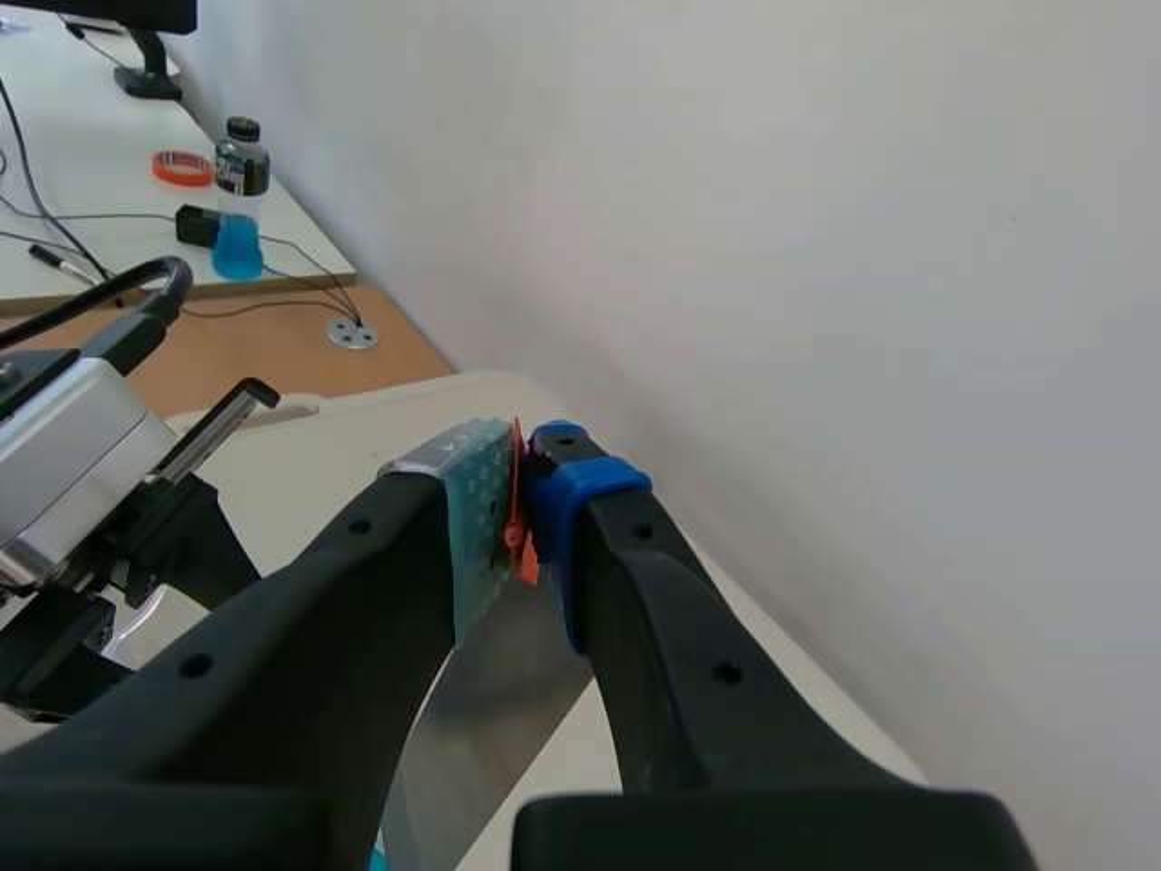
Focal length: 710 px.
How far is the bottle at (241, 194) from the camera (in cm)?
98.8
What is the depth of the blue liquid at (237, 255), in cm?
101.4
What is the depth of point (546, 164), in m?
0.817
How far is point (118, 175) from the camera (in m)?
1.115
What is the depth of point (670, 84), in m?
0.675
